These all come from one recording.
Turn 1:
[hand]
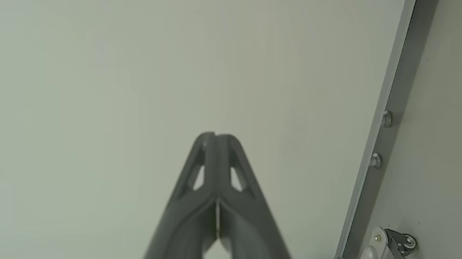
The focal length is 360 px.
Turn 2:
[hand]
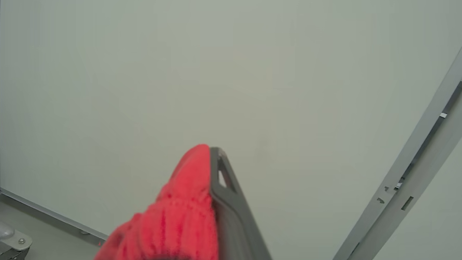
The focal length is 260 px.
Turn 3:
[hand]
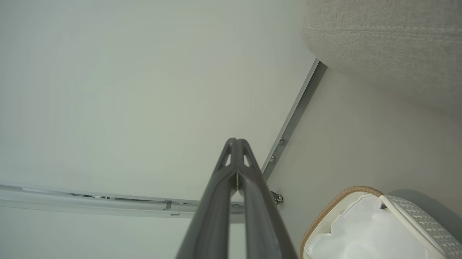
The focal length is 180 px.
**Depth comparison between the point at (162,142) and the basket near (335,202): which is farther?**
Ranking the point at (162,142) and the basket near (335,202) by depth, the farther comes out as the point at (162,142).

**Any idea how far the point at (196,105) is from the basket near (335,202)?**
The Euclidean distance from the point at (196,105) to the basket near (335,202) measures 527 millimeters.

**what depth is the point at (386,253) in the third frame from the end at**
Along the camera's viewing axis, the point at (386,253) in the third frame from the end is 900 millimeters out.

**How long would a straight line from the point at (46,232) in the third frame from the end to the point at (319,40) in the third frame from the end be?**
Measured point to point, the point at (46,232) in the third frame from the end and the point at (319,40) in the third frame from the end are 716 millimeters apart.

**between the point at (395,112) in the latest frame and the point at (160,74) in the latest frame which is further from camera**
Of the point at (395,112) in the latest frame and the point at (160,74) in the latest frame, the camera is farther from the point at (160,74) in the latest frame.

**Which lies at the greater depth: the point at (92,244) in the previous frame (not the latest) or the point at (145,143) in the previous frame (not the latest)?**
Of the point at (92,244) in the previous frame (not the latest) and the point at (145,143) in the previous frame (not the latest), the one farther from the camera is the point at (92,244) in the previous frame (not the latest).

